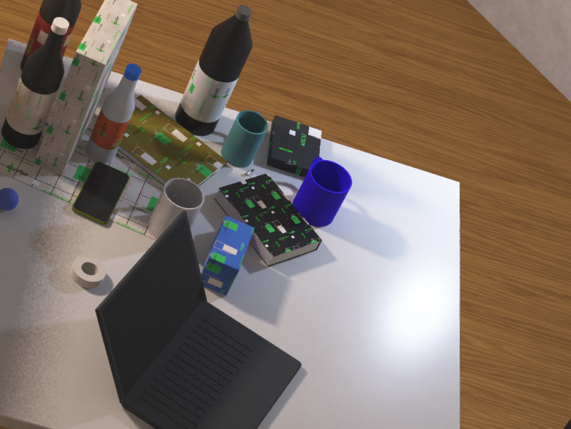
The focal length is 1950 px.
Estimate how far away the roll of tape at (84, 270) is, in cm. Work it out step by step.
Real size ≈ 6.1 cm
Endpoints: (73, 265), (103, 278)
Size in the image = √((103 - 73)² + (278 - 265)²) = 33 px
Depth = focal length × real size / size in the image = 1950 × 6.1 / 33 = 360.5 cm
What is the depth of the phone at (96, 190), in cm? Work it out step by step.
Real size ≈ 7.2 cm
Endpoints: (84, 184), (117, 201)
Size in the image = √((117 - 84)² + (201 - 184)²) = 37 px
Depth = focal length × real size / size in the image = 1950 × 7.2 / 37 = 379.5 cm
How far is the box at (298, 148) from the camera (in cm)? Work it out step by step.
Real size ≈ 10.6 cm
Endpoints: (270, 139), (318, 155)
Size in the image = √((318 - 270)² + (155 - 139)²) = 51 px
Depth = focal length × real size / size in the image = 1950 × 10.6 / 51 = 405.3 cm
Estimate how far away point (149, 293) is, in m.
3.494
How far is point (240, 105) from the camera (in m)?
5.544
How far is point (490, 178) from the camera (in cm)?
571.7
